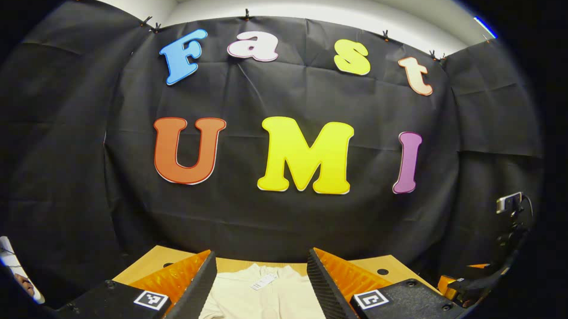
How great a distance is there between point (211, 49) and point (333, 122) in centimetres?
63.1

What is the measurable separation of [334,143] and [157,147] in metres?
0.680

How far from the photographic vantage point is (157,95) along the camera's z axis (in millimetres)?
654

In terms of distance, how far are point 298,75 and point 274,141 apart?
0.311 metres

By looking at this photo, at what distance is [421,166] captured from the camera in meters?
0.678

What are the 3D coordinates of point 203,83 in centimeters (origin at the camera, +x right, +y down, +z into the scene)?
(-31.8, -36.0, 67.5)

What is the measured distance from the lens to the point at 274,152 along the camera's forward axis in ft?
2.155

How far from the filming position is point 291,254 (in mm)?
675

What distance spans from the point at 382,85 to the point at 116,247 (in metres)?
1.521

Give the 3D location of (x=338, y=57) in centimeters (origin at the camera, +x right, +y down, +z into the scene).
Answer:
(23.9, -48.6, 68.0)

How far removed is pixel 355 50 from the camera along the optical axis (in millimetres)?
696

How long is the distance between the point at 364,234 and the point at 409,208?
25.4 centimetres

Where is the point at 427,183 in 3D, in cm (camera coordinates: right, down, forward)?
(63.9, 10.5, 67.1)

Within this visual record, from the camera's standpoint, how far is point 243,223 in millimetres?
664

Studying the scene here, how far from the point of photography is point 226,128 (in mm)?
676

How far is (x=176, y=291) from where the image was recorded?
6.4 cm

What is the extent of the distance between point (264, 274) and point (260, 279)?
33 millimetres

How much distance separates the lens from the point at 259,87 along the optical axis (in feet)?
2.182
